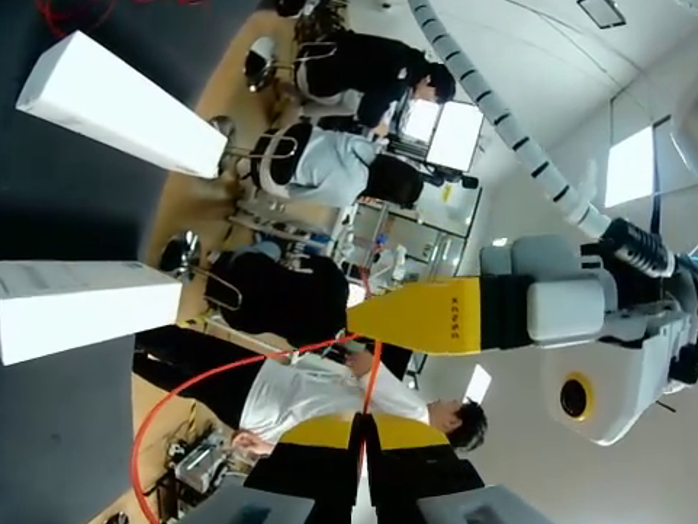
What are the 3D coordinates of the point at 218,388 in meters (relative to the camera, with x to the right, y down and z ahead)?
(-0.494, 0.462, 0.998)

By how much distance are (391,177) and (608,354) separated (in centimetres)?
122.3

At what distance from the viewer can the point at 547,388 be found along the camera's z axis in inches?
5.70

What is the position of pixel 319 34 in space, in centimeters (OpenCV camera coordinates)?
(-25.1, -178.4, 189.9)

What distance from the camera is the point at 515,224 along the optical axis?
3781 mm

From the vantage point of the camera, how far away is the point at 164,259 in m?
1.44

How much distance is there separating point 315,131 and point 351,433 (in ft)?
4.36

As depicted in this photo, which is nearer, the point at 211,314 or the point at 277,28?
the point at 277,28

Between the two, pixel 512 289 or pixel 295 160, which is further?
pixel 295 160

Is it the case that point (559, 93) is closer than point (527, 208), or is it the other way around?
point (559, 93)

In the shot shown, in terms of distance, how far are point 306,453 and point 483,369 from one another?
381.2cm

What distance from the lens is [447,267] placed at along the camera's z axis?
543.8 cm

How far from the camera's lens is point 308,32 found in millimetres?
1787

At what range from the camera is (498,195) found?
4.90m

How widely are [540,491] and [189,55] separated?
2.59 m

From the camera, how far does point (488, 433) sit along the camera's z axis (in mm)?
2469

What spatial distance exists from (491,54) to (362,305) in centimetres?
309.9

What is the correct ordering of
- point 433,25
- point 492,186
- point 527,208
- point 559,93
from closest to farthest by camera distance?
1. point 433,25
2. point 559,93
3. point 527,208
4. point 492,186

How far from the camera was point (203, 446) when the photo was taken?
2.08 metres

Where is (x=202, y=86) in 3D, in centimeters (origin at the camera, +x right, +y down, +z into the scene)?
(-24.2, -29.0, 40.0)

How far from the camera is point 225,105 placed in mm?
1487

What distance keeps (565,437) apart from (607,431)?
6.982 feet

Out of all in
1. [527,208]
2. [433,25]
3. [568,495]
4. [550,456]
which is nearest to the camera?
[433,25]
